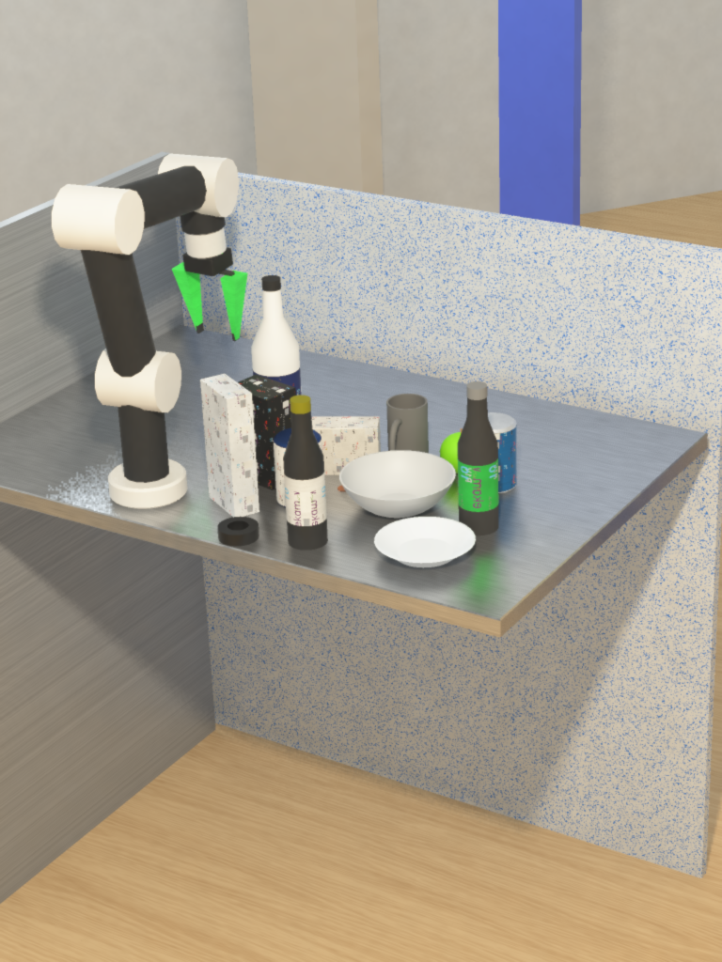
The bowl located at (398,482) — depth? In meters, please. 3.24 m
The bottle located at (478,465) is less than 2 m from camera, true? No
Can you tell how far the box located at (347,440) is from the camera? In meters, please. 3.27 m
Please tell me whether the spot at (318,513) or the spot at (575,679) is farther from the camera. The spot at (575,679)
